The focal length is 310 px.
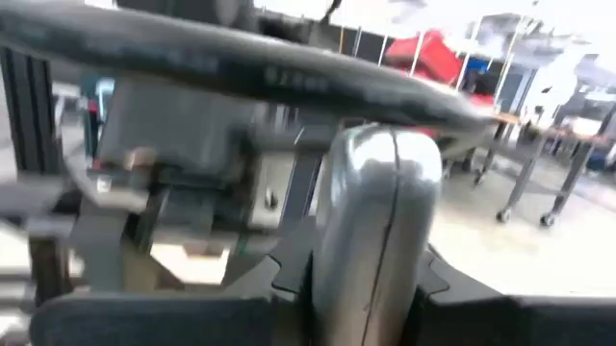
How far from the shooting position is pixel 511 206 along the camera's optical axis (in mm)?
3115

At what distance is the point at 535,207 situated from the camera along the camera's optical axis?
3647 millimetres

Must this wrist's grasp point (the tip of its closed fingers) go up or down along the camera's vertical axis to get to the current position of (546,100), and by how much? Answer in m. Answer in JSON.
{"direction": "up", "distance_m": 0.698}

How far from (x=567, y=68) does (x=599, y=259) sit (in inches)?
66.69

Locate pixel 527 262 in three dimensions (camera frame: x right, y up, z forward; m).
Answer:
(1.735, -0.699, 2.446)

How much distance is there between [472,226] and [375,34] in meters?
2.869

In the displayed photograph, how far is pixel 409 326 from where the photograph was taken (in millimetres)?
65

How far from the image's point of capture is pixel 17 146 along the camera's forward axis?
391mm

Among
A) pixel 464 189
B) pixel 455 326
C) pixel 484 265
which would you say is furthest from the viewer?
pixel 464 189

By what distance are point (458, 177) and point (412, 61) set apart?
2183 mm

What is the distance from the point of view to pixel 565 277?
2.338 metres

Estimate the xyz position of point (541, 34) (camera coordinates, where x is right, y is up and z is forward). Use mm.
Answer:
(3378, 2055, 4484)

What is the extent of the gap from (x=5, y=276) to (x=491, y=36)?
5.743 m

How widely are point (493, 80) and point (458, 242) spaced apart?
8.523 ft

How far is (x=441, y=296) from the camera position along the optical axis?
0.187 feet

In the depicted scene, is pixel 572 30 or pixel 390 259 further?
pixel 572 30

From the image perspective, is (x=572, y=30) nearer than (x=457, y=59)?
No

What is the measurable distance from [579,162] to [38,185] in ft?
13.008

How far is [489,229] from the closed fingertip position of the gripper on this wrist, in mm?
3306

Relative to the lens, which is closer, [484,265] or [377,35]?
[484,265]

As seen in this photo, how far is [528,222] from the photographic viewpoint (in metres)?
3.210

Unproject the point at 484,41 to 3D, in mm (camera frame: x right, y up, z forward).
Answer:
(2658, 2024, 4679)

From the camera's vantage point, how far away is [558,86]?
2.729 m

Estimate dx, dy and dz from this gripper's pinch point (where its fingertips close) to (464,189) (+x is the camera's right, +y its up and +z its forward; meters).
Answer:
(1.918, -0.166, 3.746)

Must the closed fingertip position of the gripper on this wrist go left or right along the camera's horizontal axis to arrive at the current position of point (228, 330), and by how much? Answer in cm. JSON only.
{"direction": "left", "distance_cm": 2.0}

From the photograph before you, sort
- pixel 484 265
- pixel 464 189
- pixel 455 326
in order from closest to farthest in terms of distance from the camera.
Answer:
pixel 455 326, pixel 484 265, pixel 464 189

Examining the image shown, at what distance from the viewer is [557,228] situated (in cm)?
319.5
